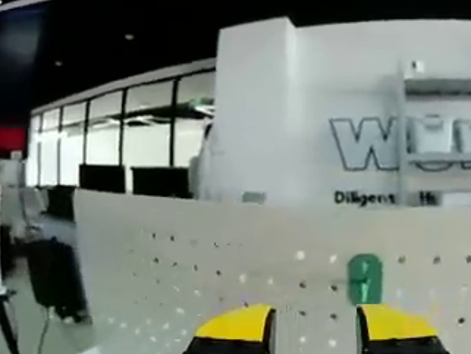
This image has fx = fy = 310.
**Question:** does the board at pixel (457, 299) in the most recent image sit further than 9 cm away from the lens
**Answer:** Yes.

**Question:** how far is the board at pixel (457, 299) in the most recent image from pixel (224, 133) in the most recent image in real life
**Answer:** 273.5 cm.

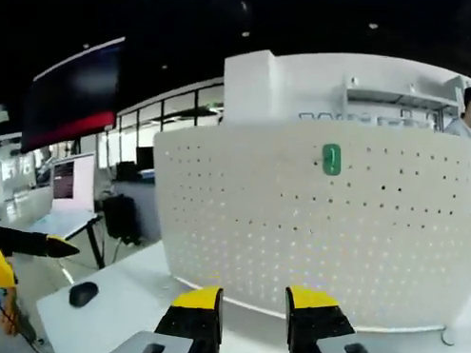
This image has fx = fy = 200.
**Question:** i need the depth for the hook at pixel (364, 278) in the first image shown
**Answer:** 20.7 cm.

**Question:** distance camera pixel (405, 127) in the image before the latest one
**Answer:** 177.9 cm.

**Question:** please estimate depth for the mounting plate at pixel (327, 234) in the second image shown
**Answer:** 27.0 cm.

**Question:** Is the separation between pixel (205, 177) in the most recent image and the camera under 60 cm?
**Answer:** Yes.

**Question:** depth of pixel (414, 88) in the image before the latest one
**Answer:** 194.4 cm.

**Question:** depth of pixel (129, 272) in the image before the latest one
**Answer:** 33.4 cm.

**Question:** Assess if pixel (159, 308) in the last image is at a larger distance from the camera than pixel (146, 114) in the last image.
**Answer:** No.

